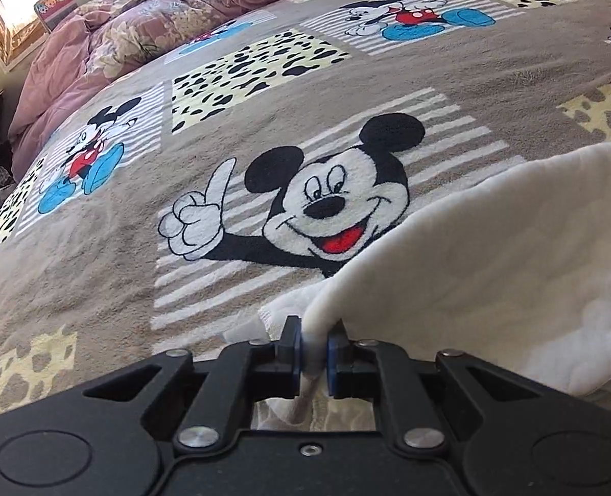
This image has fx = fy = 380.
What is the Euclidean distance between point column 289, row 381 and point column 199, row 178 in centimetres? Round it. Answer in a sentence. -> I get 31 centimetres.
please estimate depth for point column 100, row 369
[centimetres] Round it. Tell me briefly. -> Maybe 24 centimetres.
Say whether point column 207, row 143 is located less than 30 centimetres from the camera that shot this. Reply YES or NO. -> NO.
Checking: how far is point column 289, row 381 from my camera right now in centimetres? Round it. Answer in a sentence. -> Point column 289, row 381 sits about 10 centimetres away.
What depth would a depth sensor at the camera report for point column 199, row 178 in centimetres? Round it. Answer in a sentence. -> Point column 199, row 178 sits about 37 centimetres away.
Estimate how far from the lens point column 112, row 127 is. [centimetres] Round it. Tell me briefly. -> Looks like 62 centimetres.
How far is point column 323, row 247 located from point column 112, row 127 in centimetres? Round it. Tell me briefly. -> Roughly 57 centimetres.
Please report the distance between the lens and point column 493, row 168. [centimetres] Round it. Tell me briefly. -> Close to 25 centimetres.
